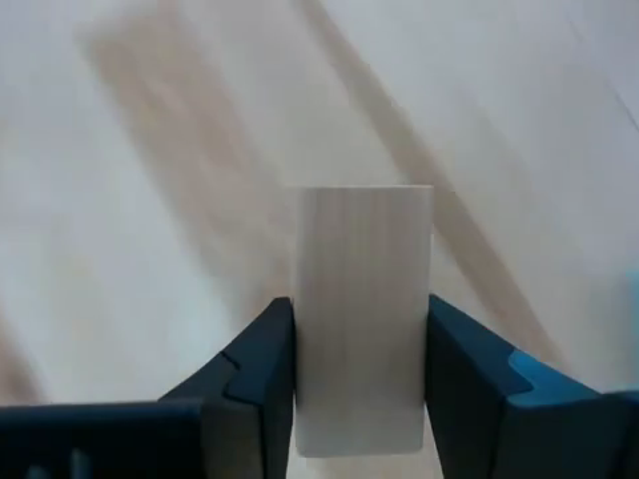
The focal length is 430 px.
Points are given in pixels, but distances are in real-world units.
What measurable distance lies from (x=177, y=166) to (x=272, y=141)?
4.3 centimetres

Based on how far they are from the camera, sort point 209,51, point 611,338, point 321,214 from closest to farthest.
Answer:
1. point 321,214
2. point 611,338
3. point 209,51

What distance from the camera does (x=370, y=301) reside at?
0.297 feet

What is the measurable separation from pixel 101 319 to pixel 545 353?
18.7 cm

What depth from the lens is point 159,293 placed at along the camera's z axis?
0.607 feet

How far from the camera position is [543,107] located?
0.595 feet

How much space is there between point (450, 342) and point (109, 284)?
15.8cm

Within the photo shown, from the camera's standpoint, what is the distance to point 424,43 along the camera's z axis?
18.7 cm

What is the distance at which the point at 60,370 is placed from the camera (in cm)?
18.5

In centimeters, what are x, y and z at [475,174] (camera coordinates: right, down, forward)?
(6.5, -2.7, 18.1)

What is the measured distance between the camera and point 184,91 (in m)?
0.192

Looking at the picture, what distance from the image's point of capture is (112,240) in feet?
0.618

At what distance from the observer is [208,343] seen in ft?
0.597

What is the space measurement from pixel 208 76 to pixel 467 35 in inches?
4.50

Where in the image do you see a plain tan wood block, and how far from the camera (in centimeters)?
(365, 278), 9.1 centimeters

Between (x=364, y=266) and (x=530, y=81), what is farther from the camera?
(x=530, y=81)

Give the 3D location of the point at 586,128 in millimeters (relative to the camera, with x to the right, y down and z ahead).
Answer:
(110, -46, 180)
